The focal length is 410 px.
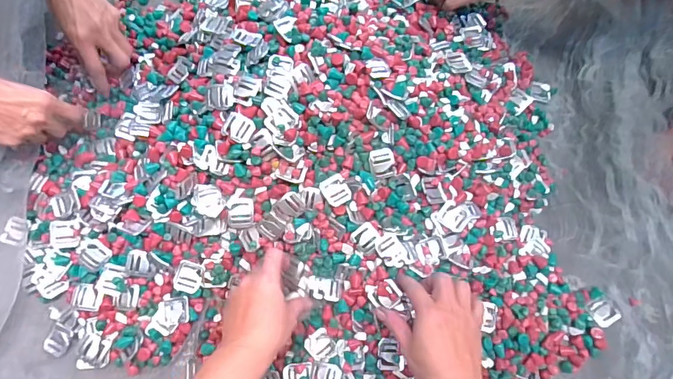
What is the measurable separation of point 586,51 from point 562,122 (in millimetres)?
97

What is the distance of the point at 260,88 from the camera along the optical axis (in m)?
0.50

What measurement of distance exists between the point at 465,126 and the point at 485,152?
0.04 metres

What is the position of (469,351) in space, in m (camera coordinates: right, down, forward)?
(0.128, 0.156, 0.395)

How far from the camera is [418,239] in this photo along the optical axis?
1.673ft

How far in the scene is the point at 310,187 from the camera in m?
0.49

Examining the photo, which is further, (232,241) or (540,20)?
(540,20)

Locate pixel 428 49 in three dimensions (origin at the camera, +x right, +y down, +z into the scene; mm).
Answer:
(123, -186, 550)

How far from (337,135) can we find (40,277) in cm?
39.7

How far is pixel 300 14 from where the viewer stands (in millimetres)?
529

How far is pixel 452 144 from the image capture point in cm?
51.3

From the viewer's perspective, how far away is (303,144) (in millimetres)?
484

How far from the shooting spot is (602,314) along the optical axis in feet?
1.63

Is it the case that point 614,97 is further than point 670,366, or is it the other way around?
point 614,97

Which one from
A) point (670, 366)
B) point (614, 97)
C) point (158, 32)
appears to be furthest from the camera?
point (158, 32)

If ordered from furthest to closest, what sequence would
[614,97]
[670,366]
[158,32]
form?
[158,32], [614,97], [670,366]

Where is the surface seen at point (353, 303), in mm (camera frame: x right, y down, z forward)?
(21, 135, 487)

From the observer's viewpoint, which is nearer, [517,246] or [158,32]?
[517,246]

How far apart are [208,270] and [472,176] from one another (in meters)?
0.35

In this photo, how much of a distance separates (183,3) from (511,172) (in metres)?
0.55

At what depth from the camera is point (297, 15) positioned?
1.730 feet

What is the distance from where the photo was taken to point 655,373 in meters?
0.47

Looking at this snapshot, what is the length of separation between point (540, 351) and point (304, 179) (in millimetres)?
344
